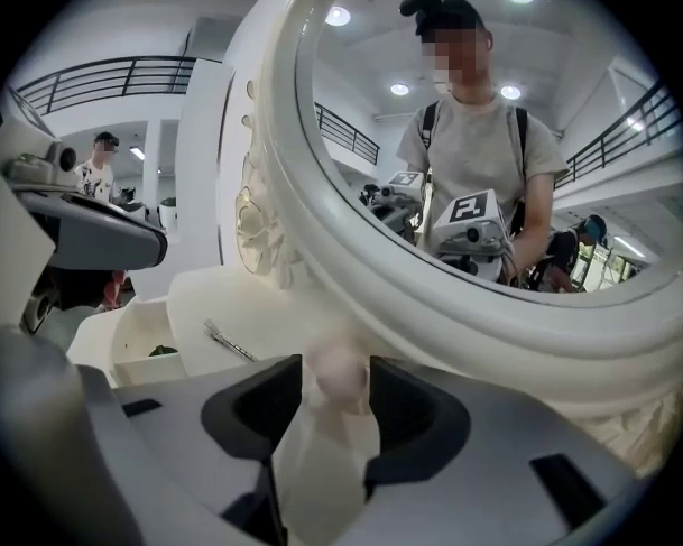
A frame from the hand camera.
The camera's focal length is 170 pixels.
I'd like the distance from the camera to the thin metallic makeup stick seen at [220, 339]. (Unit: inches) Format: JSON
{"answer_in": 5.2}
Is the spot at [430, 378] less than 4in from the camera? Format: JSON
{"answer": true}
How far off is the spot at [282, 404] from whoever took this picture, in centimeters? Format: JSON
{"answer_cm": 6.9}
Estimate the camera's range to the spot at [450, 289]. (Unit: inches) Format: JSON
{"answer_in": 3.1}
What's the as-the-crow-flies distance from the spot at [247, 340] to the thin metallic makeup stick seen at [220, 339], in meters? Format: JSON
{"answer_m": 0.026}
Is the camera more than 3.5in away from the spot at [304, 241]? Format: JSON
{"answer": true}
